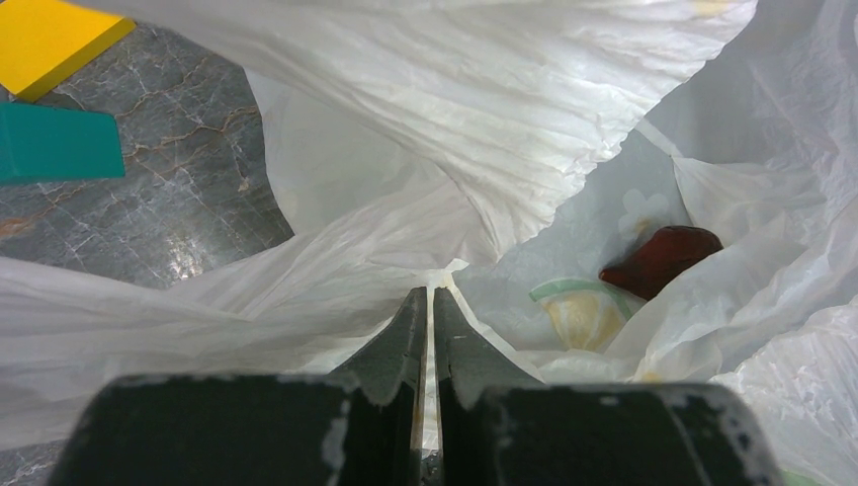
Input: Which way would a fan aimed from the teal block at column 61, row 146 at the dark red fruit at column 680, row 245 push the air, left or right as seen by the camera?
Output: right
Input: If the photo is trimmed a little at a time from the top, which of the dark red fruit at column 680, row 245 or the teal block at column 61, row 146 gets cut off first?
Output: the teal block
Input: If this photo were printed on thin paper and viewed from the printed side, on which side would the dark red fruit at column 680, row 245 be: left or right?
Output: right
Input: Pulled directly away from the camera, would the teal block at column 61, row 146 lead the way ahead of the dark red fruit at column 680, row 245?
Output: no
Input: Sorting by position in the frame with the lowest in the image listed first, which of the teal block at column 61, row 146 or the dark red fruit at column 680, row 245 comes first?
Output: the dark red fruit
